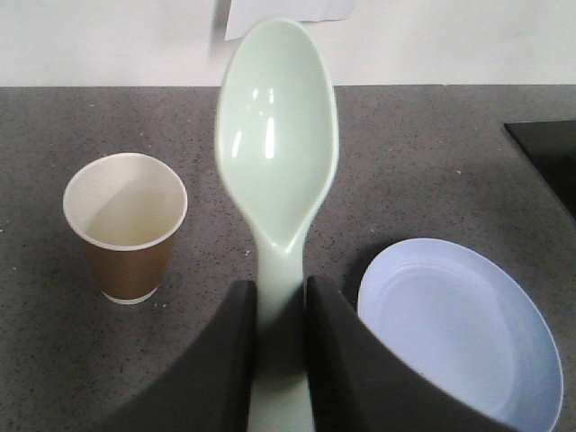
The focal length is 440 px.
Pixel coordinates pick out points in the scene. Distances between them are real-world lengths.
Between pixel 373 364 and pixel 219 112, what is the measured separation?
8.8cm

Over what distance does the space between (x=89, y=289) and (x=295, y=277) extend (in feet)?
1.171

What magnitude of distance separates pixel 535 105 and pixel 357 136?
391 millimetres

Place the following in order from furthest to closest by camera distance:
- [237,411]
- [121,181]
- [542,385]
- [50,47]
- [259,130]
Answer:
[50,47], [542,385], [121,181], [259,130], [237,411]

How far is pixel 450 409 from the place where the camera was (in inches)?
2.54

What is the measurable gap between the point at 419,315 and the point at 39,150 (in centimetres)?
44.8

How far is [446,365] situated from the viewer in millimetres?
450

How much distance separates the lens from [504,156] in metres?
0.697

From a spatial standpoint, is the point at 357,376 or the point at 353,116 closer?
the point at 357,376

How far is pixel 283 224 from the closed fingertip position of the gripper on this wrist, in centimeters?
2.2

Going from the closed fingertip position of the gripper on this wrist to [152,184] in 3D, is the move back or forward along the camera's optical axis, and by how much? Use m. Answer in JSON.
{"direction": "forward", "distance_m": 0.255}

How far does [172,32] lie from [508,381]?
1.759ft

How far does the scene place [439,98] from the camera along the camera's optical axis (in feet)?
2.457

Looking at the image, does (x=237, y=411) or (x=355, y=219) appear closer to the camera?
(x=237, y=411)

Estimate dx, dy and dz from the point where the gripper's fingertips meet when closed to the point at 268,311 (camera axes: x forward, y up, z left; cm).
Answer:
(-1.0, 0.1, 0.3)

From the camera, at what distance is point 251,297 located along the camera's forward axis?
10.5cm

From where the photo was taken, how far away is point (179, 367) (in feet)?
0.252

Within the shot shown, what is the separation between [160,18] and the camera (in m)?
0.526

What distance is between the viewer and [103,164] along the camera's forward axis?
351 mm

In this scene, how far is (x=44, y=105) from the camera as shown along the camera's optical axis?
0.533 m

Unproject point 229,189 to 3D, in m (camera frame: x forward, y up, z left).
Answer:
(0.128, 0.002, 0.015)

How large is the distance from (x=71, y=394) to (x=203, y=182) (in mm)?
252

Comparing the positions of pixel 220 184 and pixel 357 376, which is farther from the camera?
pixel 220 184

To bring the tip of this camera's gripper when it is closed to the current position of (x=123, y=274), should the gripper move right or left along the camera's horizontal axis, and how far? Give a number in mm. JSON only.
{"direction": "left", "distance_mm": 124}

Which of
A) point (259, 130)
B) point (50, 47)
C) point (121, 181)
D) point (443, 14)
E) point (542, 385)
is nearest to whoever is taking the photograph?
point (259, 130)

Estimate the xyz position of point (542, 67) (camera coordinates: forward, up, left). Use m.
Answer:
(0.819, 0.232, -0.471)

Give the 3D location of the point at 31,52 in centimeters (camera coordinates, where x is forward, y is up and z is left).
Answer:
(51.5, 16.3, 28.6)
